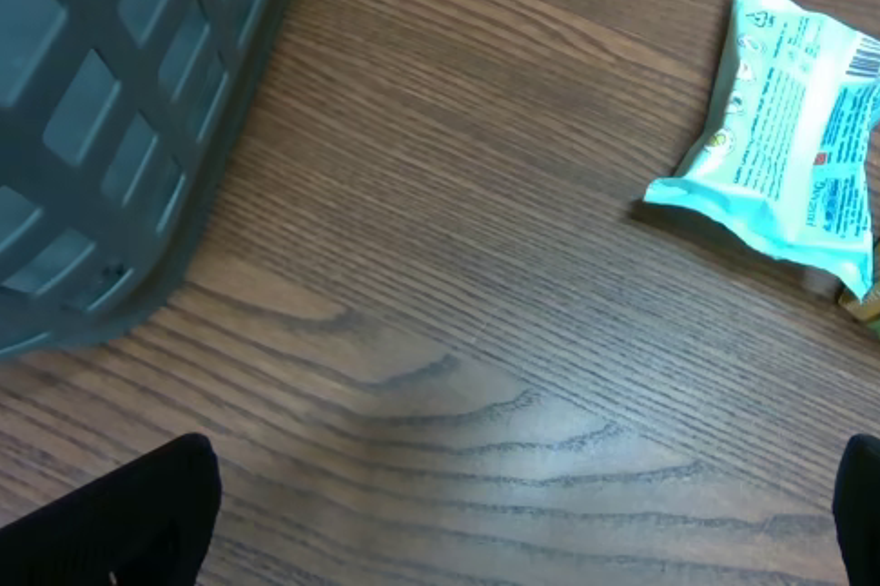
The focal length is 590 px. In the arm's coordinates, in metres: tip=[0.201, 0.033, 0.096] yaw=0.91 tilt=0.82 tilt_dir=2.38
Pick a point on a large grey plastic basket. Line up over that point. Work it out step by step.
Large grey plastic basket: at (109, 26)
Going straight down, the gripper lands at: (477, 476)
Offset right in the picture ≈ -0.085 m
Offset up in the picture ≈ 0.087 m
Picture right, in the arm's axes = (cos(yaw), sin(yaw)) = (cos(0.91), sin(0.91)) = (0.614, 0.790)
Picture up, in the arm's axes = (-sin(yaw), cos(yaw)) = (-0.790, 0.614)
Move = offset right × picture right + offset up × picture up = -0.085 × (0.614, 0.790) + 0.087 × (-0.790, 0.614) = (-0.121, -0.014) m
Target = tip + move = (0.201, 0.033) + (-0.121, -0.014) = (0.080, 0.019) m
Length of the move = √((-0.121)² + (-0.014)²) = 0.122 m
Lined up before moving (within 0.02 m)? 0.122 ≥ 0.02, so no
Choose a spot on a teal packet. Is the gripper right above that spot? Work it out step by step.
Teal packet: at (815, 80)
Going straight down, the gripper lands at: (477, 476)
Offset right in the picture ≈ 0.128 m
Offset up in the picture ≈ 0.149 m
Picture right, in the arm's axes = (cos(yaw), sin(yaw)) = (cos(0.91), sin(0.91)) = (0.614, 0.790)
Picture up, in the arm's axes = (-sin(yaw), cos(yaw)) = (-0.790, 0.614)
Move = offset right × picture right + offset up × picture up = 0.128 × (0.614, 0.790) + 0.149 × (-0.790, 0.614) = (-0.039, 0.193) m
Target = tip + move = (0.201, 0.033) + (-0.039, 0.193) = (0.162, 0.226) m
Length of the move = √((-0.039)² + 0.193²) = 0.197 m
Lined up (within 0.02 m)? 0.197 ≥ 0.02, so no
